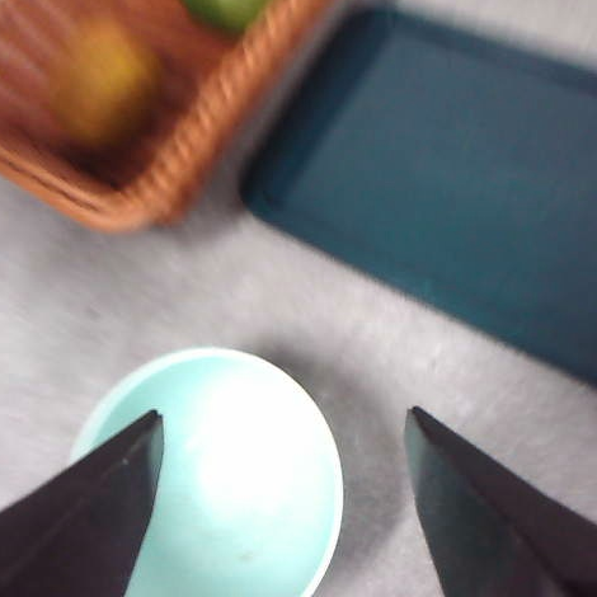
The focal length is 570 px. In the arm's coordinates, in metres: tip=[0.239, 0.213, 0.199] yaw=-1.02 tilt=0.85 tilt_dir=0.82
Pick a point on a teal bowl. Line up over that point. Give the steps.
Teal bowl: pixel (249, 501)
Spot straight below the gripper: (382, 501)
Offset right in the image ≈ -0.065 m
Offset up in the image ≈ 0.001 m
Image right, in the arm's axes = (cos(yaw), sin(yaw)) = (cos(-1.02), sin(-1.02)) = (0.523, -0.852)
Image up, in the arm's axes = (-sin(yaw), cos(yaw)) = (0.852, 0.523)
Move = offset right · image right + offset up · image up = -0.065 · (0.523, -0.852) + 0.001 · (0.852, 0.523) = (-0.033, 0.056) m
New position = tip + move = (0.239, 0.213) + (-0.033, 0.056) = (0.206, 0.269) m
Distance to move = √((-0.033)² + 0.056²) = 0.065 m
Already lined up (within 0.02 m)? 0.065 ≥ 0.02, so no
